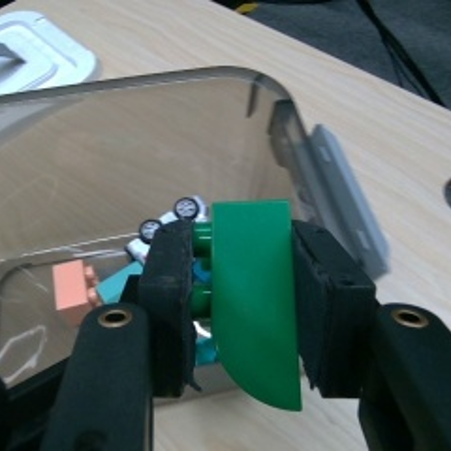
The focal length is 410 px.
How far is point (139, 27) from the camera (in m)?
0.47
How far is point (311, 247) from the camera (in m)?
0.09
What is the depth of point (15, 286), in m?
0.30
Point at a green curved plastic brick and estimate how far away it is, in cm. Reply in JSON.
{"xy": [252, 307], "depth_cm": 9.2}
